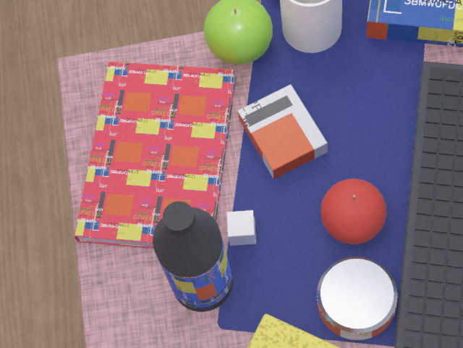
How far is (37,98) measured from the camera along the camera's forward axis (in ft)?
7.725

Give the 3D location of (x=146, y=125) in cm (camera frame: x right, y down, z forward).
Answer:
(-10.0, -5.7, 122.0)

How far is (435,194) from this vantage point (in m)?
1.156

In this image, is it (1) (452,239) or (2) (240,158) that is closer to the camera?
(1) (452,239)

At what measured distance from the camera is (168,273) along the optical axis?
3.422 feet

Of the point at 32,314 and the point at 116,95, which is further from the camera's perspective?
the point at 32,314

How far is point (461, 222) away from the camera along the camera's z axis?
1.137 metres

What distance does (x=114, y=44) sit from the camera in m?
2.396

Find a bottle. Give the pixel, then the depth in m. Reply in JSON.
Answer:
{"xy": [193, 257], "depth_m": 1.005}

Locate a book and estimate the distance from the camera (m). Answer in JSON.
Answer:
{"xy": [154, 149], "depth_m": 1.206}

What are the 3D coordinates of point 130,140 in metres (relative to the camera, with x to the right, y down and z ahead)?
(-0.118, -0.039, 1.214)

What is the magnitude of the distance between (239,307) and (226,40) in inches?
12.20

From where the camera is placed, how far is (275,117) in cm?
120.1

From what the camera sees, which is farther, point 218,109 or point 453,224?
point 218,109

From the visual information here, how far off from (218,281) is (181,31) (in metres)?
1.390

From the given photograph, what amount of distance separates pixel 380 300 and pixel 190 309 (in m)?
0.209

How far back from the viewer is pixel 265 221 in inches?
46.32

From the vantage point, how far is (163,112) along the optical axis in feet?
4.021

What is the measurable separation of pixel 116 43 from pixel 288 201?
1300 millimetres
